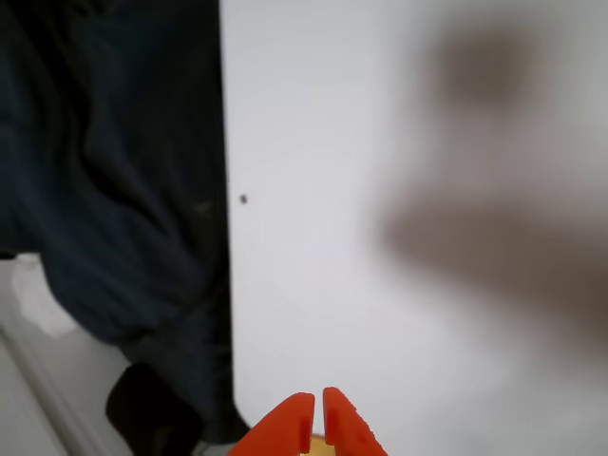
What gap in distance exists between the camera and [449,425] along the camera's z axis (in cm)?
19.3

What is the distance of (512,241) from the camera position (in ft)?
0.466

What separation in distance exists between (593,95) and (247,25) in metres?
0.173

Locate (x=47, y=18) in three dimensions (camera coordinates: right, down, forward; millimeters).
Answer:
(-320, -270, 405)

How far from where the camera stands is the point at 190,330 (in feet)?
1.815

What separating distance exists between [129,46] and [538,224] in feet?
1.112

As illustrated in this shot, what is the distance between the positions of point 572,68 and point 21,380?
1.701 m

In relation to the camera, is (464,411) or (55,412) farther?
(55,412)

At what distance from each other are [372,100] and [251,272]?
15.9cm

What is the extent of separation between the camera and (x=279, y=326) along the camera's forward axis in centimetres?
25.9

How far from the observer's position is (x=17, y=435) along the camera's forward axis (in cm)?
106.0

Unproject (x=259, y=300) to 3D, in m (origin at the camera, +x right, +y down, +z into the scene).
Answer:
(-0.034, 0.054, 0.266)

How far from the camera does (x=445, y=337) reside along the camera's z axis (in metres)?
0.176

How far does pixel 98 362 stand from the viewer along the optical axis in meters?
1.122

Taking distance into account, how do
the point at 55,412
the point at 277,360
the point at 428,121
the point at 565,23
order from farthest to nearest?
1. the point at 55,412
2. the point at 277,360
3. the point at 428,121
4. the point at 565,23

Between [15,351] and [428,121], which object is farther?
[15,351]

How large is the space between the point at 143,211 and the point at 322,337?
0.882 ft

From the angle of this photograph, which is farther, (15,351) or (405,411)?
(15,351)

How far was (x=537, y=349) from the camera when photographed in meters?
0.150

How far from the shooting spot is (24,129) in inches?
16.37

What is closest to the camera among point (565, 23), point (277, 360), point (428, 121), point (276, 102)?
point (565, 23)

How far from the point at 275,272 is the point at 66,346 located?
1340 mm

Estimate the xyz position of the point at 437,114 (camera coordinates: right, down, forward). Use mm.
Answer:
(58, -51, 143)
